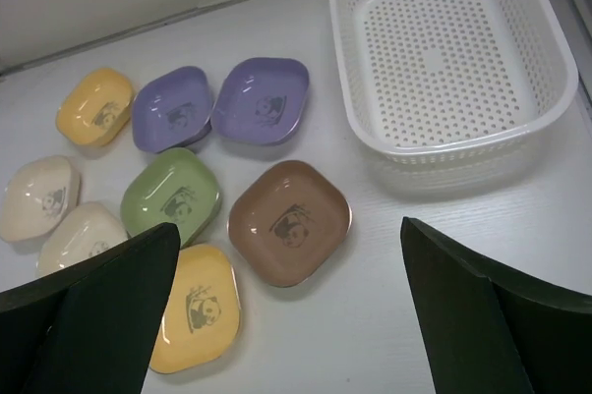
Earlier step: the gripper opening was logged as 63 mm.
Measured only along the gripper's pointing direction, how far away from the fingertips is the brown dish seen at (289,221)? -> 203 mm
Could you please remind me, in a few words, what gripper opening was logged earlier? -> It was 63 mm
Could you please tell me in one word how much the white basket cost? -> Unknown
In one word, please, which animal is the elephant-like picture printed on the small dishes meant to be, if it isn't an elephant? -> Panda
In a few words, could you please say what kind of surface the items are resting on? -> A plain white tabletop
